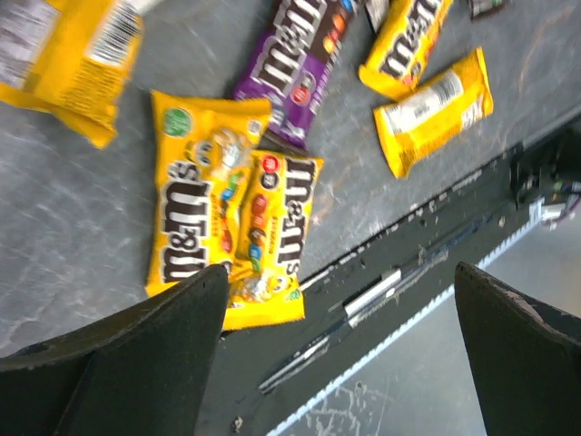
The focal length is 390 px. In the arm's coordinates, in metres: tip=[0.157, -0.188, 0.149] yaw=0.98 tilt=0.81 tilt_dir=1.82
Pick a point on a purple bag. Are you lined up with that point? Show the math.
Purple bag: pixel (288, 72)
Where the gripper would land if it went straight down: (229, 202)
Offset right in the picture ~ 0.043 m
Offset up in the picture ~ 0.076 m
Picture right, in the arm's axes = (cos(yaw), sin(yaw)) = (cos(0.98), sin(0.98)) = (0.557, 0.830)
Picture up, in the arm's axes = (-sin(yaw), cos(yaw)) = (-0.830, 0.557)
Move = offset right * picture right + offset up * picture up = 0.043 * (0.557, 0.830) + 0.076 * (-0.830, 0.557) = (-0.039, 0.078) m
Target = tip + move = (0.157, -0.188) + (-0.039, 0.078) = (0.118, -0.110) m
Distance to move = sqrt((-0.039)**2 + 0.078**2) = 0.087 m
Lined up (within 0.02 m)? 0.087 >= 0.02, so no
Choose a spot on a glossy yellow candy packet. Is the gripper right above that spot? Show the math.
Glossy yellow candy packet: pixel (418, 123)
Where the gripper would land if it went straight down: (229, 202)
Offset right in the picture ~ 0.161 m
Offset up in the picture ~ 0.040 m
Picture right, in the arm's axes = (cos(yaw), sin(yaw)) = (cos(0.98), sin(0.98)) = (0.557, 0.830)
Picture up, in the arm's axes = (-sin(yaw), cos(yaw)) = (-0.830, 0.557)
Move = offset right * picture right + offset up * picture up = 0.161 * (0.557, 0.830) + 0.040 * (-0.830, 0.557) = (0.056, 0.156) m
Target = tip + move = (0.157, -0.188) + (0.056, 0.156) = (0.213, -0.032) m
Distance to move = sqrt(0.056**2 + 0.156**2) = 0.166 m
Lined up (within 0.02 m)? 0.166 >= 0.02, so no
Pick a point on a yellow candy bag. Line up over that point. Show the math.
Yellow candy bag: pixel (53, 54)
Where the gripper would land if it went straight down: (229, 202)
Offset right in the picture ~ -0.075 m
Offset up in the picture ~ 0.080 m
Picture right, in the arm's axes = (cos(yaw), sin(yaw)) = (cos(0.98), sin(0.98)) = (0.557, 0.830)
Picture up, in the arm's axes = (-sin(yaw), cos(yaw)) = (-0.830, 0.557)
Move = offset right * picture right + offset up * picture up = -0.075 * (0.557, 0.830) + 0.080 * (-0.830, 0.557) = (-0.108, -0.018) m
Target = tip + move = (0.157, -0.188) + (-0.108, -0.018) = (0.049, -0.206) m
Distance to move = sqrt((-0.108)**2 + (-0.018)**2) = 0.109 m
Lined up to begin with (within 0.02 m)? 0.109 >= 0.02, so no
